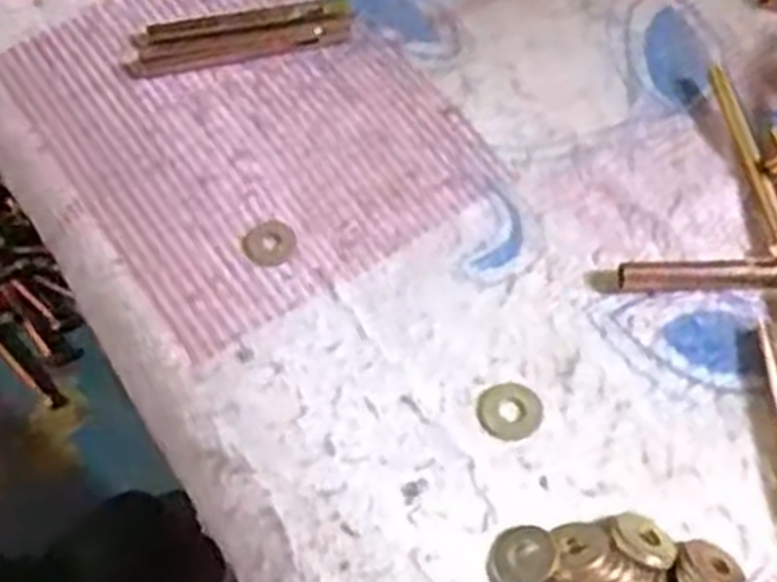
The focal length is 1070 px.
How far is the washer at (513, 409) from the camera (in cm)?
43.2
